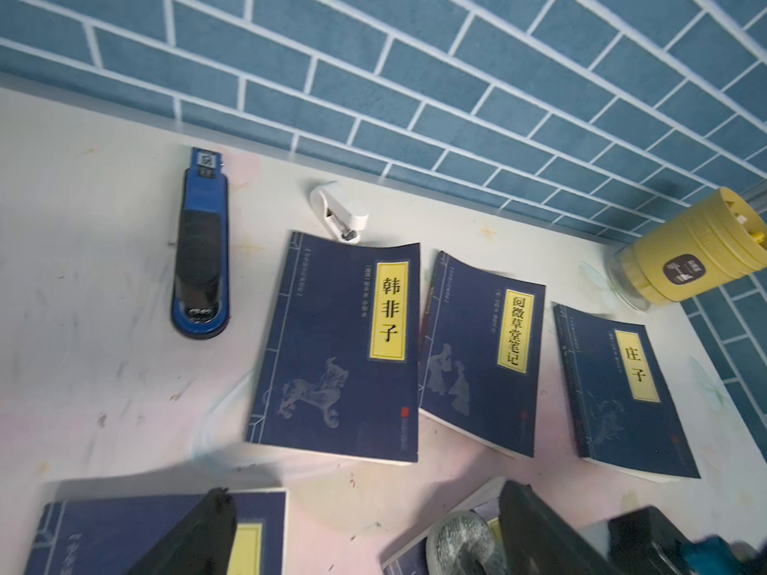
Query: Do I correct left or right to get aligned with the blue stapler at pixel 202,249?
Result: left
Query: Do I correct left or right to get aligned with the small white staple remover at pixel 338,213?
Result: left
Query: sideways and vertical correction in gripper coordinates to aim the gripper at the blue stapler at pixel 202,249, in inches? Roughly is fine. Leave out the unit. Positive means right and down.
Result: [-4, -1]
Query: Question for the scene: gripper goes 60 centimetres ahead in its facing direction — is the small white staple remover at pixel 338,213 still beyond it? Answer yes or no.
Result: No
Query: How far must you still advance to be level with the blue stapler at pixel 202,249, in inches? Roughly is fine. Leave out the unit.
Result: 6
